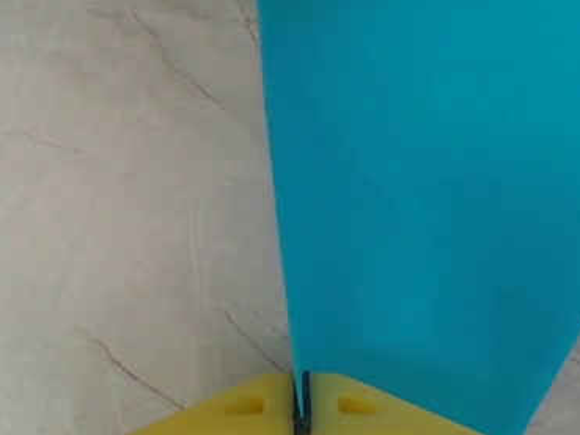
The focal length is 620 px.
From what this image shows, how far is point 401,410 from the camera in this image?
0.256 ft

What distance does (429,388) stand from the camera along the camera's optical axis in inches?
4.39

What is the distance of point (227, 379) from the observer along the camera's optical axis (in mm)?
108

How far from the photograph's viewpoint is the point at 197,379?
107 mm

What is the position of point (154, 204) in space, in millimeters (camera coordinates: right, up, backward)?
(-24, 2, -110)

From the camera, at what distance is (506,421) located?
11.4 centimetres

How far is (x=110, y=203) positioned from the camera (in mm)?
109

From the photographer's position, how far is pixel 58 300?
10.6 centimetres

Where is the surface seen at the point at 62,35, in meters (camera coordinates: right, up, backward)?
(-0.042, 0.034, -0.112)

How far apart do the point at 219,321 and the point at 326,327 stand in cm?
1.9

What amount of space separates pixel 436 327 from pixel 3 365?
74 millimetres

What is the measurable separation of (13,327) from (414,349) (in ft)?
0.225

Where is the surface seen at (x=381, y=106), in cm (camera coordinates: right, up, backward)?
(1.6, 2.0, -10.9)

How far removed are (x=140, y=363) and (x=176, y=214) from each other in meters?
0.026

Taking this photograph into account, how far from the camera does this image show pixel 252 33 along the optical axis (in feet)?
0.385

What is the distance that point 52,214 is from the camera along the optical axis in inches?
4.22

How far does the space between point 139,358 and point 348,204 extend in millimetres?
44

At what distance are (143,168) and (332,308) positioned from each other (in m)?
0.042
